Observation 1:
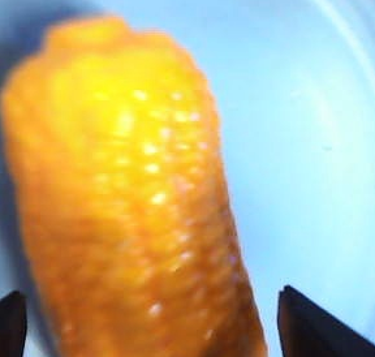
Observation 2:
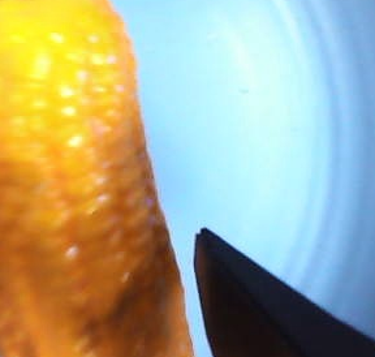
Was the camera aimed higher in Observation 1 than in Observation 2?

yes

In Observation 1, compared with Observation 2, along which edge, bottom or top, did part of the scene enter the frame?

top

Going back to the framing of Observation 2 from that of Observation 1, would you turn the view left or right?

right

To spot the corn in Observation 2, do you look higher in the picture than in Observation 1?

yes

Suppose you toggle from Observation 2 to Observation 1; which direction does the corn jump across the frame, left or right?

right

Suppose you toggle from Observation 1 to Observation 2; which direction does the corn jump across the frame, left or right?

left

